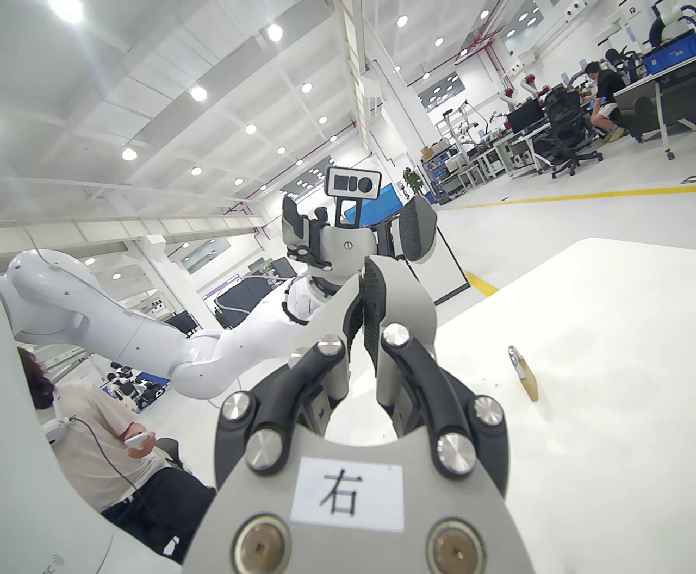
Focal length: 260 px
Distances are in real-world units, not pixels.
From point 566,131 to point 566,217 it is 1.7 metres.
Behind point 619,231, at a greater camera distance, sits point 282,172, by 4.3 metres.
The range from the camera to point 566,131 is 3.1 metres.
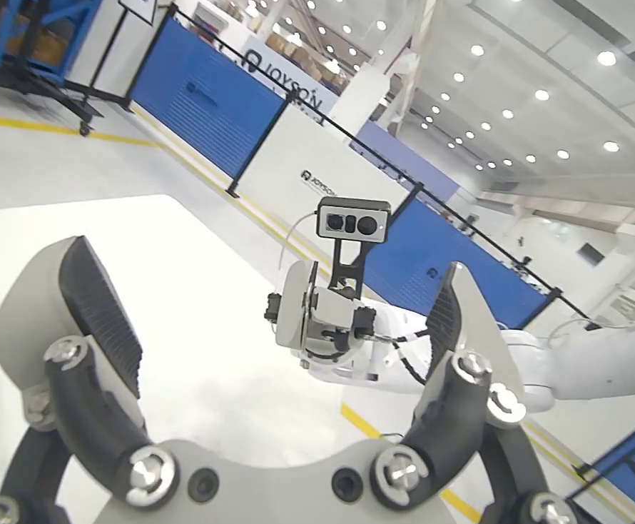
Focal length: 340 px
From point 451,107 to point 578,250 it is 2.9 metres.
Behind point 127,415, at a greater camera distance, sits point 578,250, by 5.1 metres.
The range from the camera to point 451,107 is 5.7 metres.
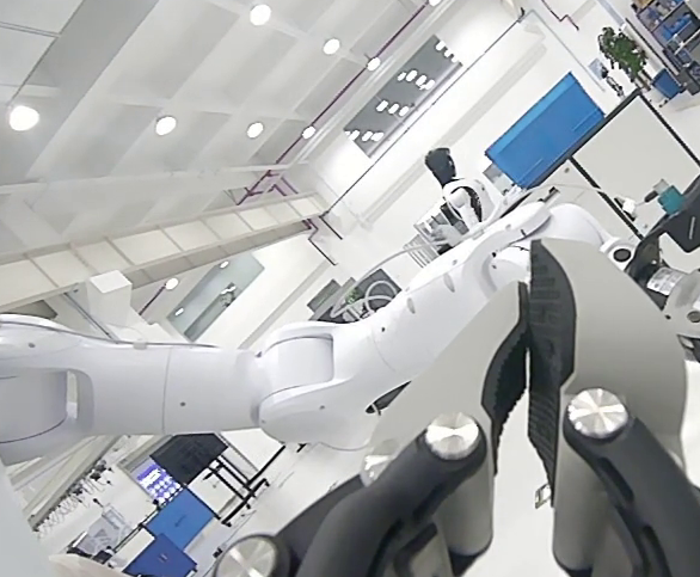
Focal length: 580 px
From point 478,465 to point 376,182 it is 5.7 metres.
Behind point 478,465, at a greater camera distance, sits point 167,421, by 0.5 metres.
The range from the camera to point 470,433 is 0.1 metres.
